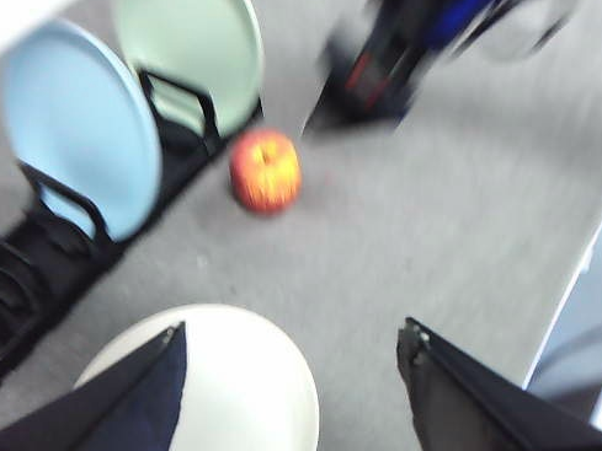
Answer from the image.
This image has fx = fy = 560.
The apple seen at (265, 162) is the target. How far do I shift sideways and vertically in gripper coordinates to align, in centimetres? left by 2.8 cm, then down by 5.9 cm
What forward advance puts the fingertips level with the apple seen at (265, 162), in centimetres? 40.7 cm
